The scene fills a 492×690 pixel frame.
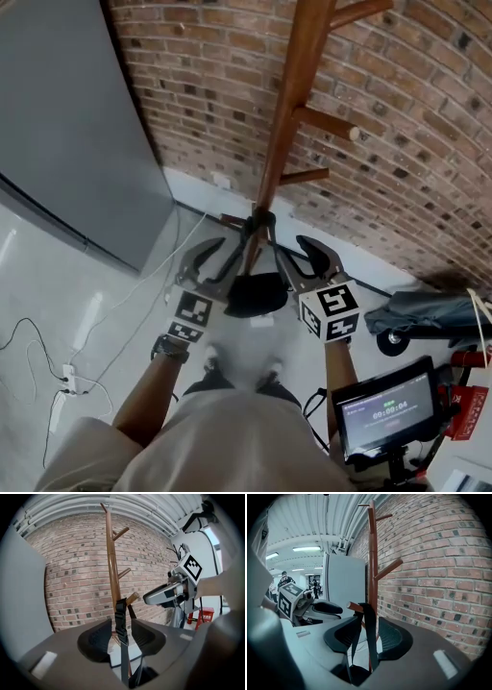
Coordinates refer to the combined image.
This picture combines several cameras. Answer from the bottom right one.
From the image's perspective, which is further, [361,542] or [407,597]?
[361,542]

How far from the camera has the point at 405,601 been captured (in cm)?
40.5

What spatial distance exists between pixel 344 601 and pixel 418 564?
2.691ft

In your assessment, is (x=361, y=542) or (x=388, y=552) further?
(x=361, y=542)

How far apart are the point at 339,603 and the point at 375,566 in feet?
2.189

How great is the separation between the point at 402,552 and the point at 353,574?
1.923 feet

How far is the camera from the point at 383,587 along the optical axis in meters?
0.611

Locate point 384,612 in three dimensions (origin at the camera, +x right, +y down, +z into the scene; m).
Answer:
(0.167, 0.240, 0.614)

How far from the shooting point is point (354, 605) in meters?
0.127

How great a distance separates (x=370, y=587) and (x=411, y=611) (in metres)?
0.388

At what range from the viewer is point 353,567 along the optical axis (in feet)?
2.311

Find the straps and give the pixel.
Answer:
(370, 632)

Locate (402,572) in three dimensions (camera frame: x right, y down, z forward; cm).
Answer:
(25.4, -14.7, 40.5)

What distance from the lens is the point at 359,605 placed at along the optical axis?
12.8 centimetres

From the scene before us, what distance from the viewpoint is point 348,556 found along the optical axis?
2.137 ft

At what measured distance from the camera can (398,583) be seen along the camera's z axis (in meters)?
0.444

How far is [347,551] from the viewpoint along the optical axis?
2.259 metres
